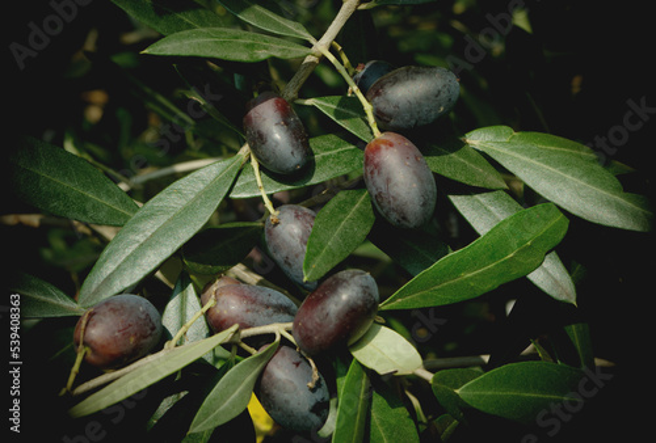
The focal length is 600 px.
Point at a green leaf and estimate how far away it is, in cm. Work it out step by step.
Position in the image: (486, 261)
Endpoints: (381, 308), (566, 218)
Span in the image = √((566 - 381)² + (308 - 218)²) = 206 px
Actual span ≈ 4.9 cm
Distance = focal length · actual span / span in the image = 600 · 4.9 / 206 = 14.3 cm
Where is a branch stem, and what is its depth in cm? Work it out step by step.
Position in the image: (261, 189)
Endpoints: (251, 152), (276, 223)
Span in the image = √((276 - 251)² + (223 - 152)²) = 75 px
Actual span ≈ 1.8 cm
Distance = focal length · actual span / span in the image = 600 · 1.8 / 75 = 14.4 cm
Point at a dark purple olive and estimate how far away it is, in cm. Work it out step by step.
Position in the image: (399, 181)
Endpoints: (381, 135), (417, 227)
Span in the image = √((417 - 381)² + (227 - 135)²) = 99 px
Actual span ≈ 2.3 cm
Distance = focal length · actual span / span in the image = 600 · 2.3 / 99 = 13.9 cm
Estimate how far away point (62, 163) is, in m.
0.16
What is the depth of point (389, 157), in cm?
13.7
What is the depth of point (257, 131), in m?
0.14
